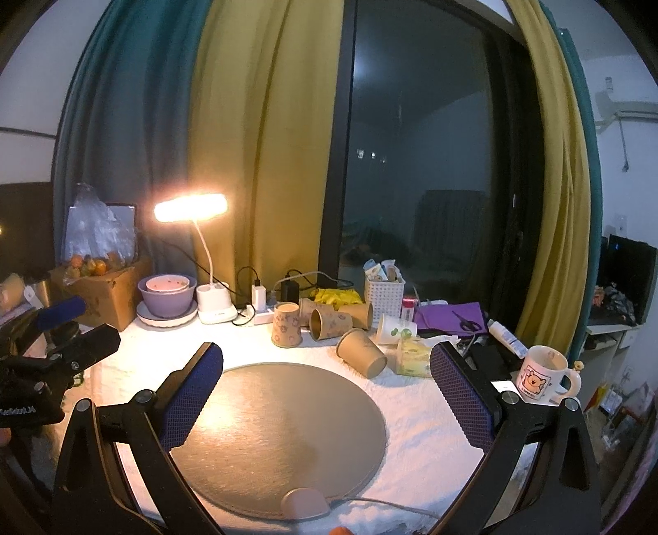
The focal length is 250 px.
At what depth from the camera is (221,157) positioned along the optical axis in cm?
53.1

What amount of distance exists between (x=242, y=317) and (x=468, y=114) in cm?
117.1

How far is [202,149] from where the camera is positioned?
20.18 inches

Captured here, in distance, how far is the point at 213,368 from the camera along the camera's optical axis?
0.317 feet

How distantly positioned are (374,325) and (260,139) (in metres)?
0.56

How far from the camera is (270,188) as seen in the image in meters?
0.60

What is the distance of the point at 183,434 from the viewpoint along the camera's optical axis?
0.214 ft

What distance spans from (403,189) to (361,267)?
30.4cm

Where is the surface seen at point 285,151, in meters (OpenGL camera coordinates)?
(-0.098, 0.289, -0.571)

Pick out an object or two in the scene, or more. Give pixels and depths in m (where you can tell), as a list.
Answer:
- round grey mat (279, 436): 0.288 m
- white mug (542, 372)
- purple bowl (166, 298): 0.510 m
- cardboard box (105, 292)
- lit desk lamp (191, 210): 0.453 m
- white tablecloth (419, 416): 0.332 m

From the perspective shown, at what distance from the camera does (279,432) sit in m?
0.29

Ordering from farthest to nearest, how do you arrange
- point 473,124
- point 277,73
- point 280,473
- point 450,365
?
1. point 473,124
2. point 277,73
3. point 280,473
4. point 450,365

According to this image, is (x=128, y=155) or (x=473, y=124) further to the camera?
(x=473, y=124)

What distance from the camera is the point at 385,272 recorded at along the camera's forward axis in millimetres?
670

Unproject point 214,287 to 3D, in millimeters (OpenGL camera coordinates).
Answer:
(-296, -48, -634)

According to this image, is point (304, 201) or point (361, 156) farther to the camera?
point (361, 156)

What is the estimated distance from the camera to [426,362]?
42.0 centimetres

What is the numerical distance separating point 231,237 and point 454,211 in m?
0.83
